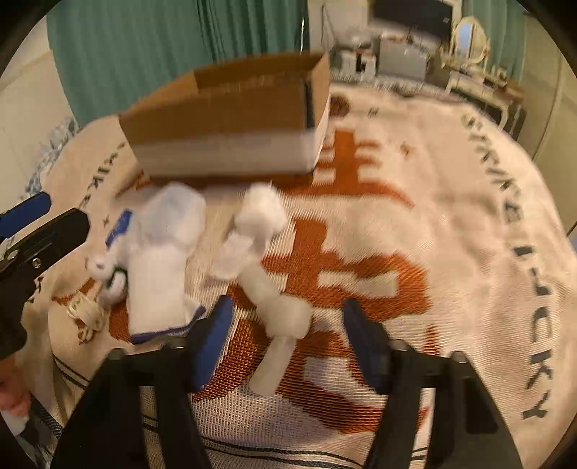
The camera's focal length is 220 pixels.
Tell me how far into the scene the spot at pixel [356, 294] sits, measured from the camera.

I'd say 0.140 metres.

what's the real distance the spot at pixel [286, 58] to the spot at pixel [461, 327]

Somewhere around 0.369 metres.

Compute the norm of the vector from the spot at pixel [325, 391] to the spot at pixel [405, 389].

About 0.076 metres, straight-line.

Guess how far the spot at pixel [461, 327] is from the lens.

About 0.113 metres.

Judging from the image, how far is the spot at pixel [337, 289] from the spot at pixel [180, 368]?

About 0.111 metres apart.

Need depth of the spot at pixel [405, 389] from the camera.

Roughly 0.050 metres.

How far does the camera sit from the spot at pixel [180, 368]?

It's roughly 0.062 metres from the lens.

